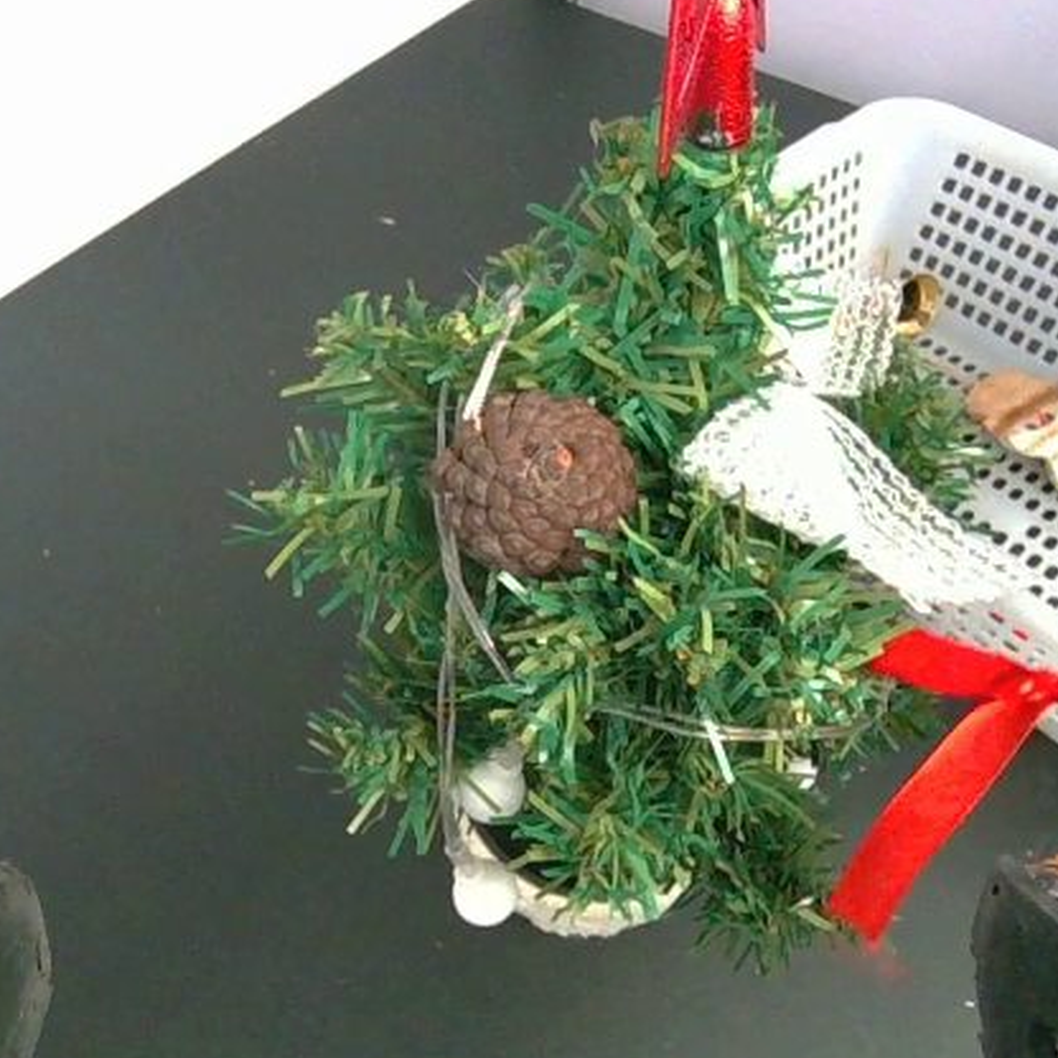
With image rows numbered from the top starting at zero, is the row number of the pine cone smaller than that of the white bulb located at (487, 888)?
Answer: yes
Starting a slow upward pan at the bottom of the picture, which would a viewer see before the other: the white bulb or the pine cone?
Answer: the white bulb
